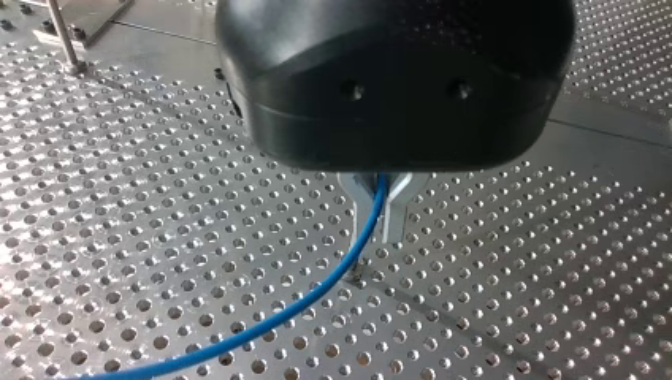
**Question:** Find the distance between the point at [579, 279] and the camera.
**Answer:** 35.3 cm

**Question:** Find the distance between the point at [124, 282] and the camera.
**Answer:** 30.9 cm

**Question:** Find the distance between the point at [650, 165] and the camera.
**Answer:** 44.6 cm

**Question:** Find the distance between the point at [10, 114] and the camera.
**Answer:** 39.0 cm

